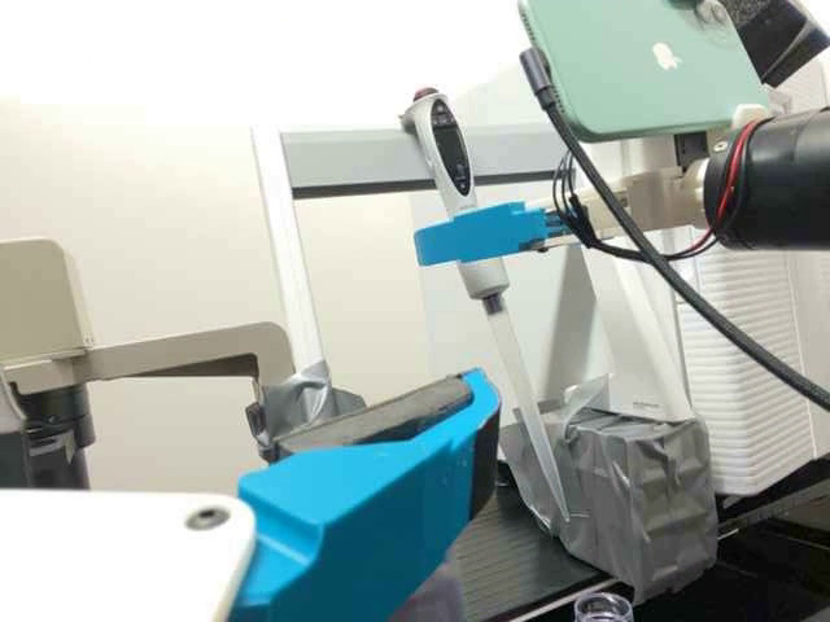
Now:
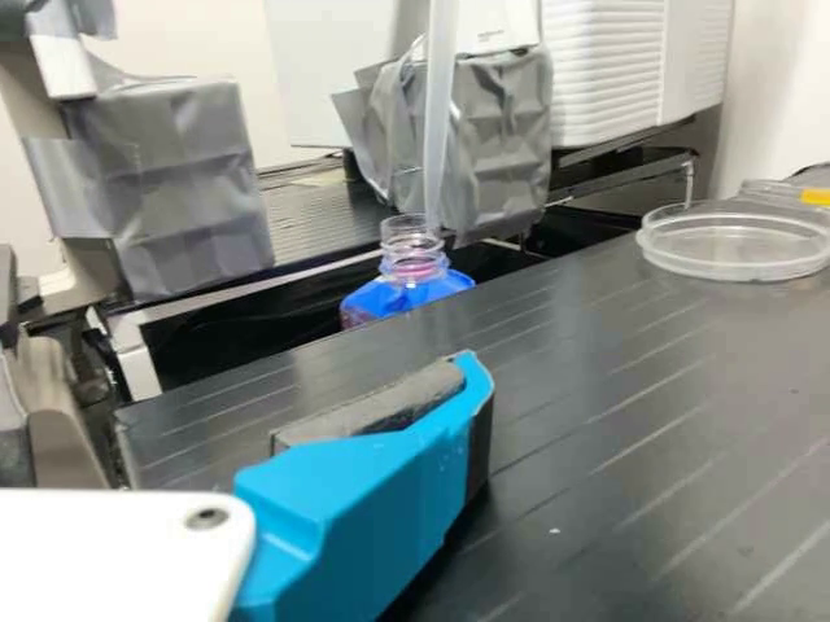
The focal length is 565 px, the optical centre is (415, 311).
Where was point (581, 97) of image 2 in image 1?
[738, 452]
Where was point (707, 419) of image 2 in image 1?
out of view
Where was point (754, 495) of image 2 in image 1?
out of view
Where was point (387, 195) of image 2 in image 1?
[549, 524]
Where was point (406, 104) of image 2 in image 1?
[571, 458]
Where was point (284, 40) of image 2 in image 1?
[444, 366]
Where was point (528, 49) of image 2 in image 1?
[684, 421]
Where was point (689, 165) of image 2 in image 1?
out of view
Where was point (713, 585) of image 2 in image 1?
out of view
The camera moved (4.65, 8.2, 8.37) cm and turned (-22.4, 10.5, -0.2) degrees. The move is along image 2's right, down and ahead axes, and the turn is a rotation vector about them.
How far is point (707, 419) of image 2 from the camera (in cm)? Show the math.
Same point in image 1: out of view, so can't triangulate
Depth ≈ 17.8 cm
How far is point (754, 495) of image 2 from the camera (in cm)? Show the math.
Same point in image 1: out of view, so can't triangulate
Depth ≈ 14.6 cm
